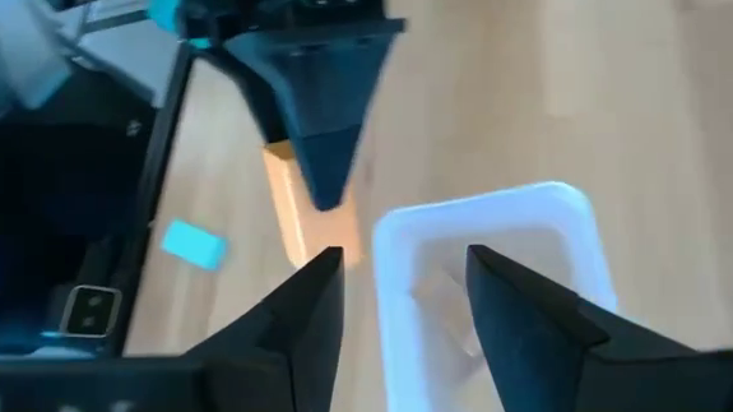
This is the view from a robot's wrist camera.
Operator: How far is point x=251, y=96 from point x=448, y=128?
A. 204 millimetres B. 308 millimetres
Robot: A
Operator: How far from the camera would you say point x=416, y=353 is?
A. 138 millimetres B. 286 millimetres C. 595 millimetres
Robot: B
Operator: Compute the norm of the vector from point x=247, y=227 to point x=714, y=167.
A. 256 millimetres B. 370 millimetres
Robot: B
